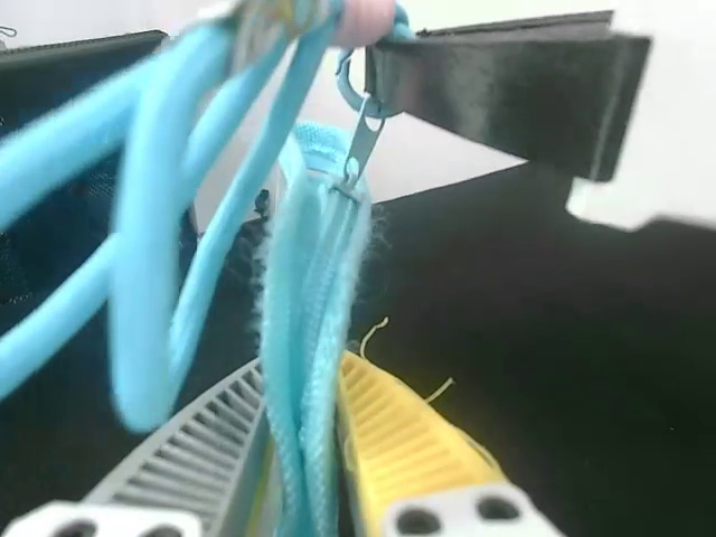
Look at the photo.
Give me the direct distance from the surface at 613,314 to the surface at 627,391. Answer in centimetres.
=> 8.2 cm.
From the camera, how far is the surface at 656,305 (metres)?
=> 0.416 m.
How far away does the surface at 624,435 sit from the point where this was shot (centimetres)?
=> 31.5 cm.
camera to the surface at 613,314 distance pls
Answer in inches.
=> 16.1 in.
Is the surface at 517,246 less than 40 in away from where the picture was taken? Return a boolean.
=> True
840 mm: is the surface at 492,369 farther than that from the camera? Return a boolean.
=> False
